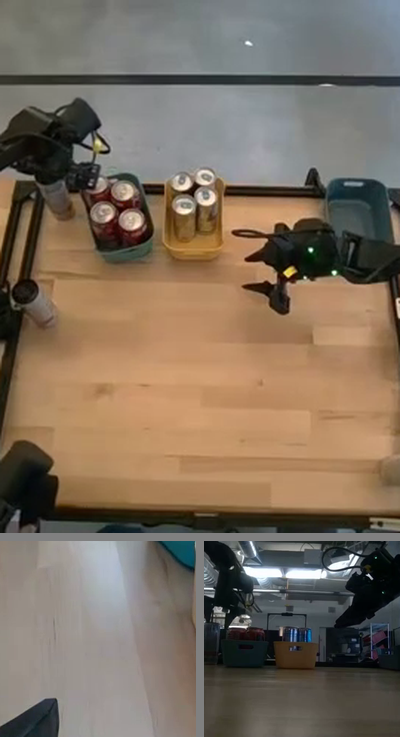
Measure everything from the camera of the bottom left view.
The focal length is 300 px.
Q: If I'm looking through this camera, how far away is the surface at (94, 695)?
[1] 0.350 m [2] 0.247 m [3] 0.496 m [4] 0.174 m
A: 2
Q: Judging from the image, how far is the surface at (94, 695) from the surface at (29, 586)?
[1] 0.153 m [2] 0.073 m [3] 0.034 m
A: 1
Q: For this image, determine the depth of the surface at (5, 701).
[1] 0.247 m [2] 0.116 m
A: 1
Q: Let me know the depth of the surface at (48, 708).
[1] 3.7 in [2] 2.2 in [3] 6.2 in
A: 1
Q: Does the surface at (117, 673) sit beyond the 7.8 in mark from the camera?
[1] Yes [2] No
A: 1
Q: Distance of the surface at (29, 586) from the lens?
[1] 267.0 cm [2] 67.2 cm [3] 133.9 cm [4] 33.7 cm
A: 4
